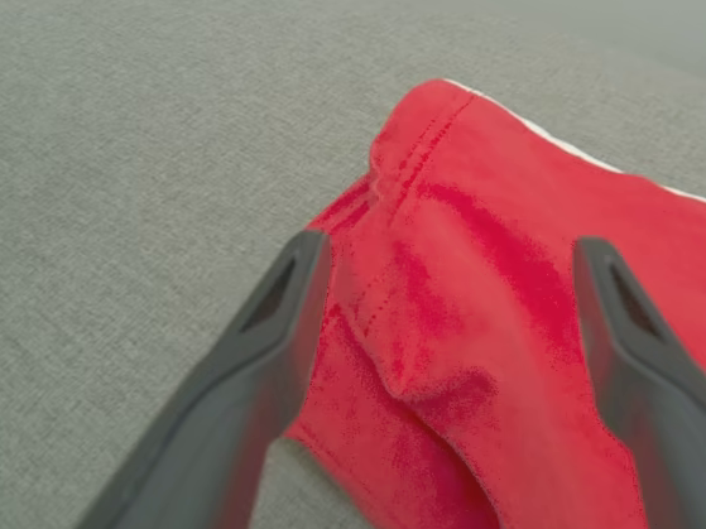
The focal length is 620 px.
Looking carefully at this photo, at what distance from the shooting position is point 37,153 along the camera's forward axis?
0.969 feet

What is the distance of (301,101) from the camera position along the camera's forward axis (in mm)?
310

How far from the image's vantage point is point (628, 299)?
0.09 m

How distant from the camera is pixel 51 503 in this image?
0.20 metres

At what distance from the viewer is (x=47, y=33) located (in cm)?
37.1

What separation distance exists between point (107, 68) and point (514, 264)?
264 mm

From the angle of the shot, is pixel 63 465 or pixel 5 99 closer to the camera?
pixel 63 465

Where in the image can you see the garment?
(538, 213)

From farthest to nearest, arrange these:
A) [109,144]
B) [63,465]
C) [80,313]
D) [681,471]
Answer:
1. [109,144]
2. [80,313]
3. [63,465]
4. [681,471]

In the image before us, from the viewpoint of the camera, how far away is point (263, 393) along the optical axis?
83 millimetres

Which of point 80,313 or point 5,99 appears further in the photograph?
point 5,99

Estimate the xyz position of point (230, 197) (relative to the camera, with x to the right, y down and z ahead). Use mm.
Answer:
(-50, -28, 267)

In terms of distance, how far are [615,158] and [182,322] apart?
0.20m

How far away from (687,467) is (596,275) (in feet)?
0.11

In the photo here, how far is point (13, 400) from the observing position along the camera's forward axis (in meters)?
0.22

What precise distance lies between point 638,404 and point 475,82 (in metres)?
0.27

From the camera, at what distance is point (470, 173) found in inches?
7.29

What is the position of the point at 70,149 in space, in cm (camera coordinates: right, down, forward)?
(-12.4, -5.2, 29.5)
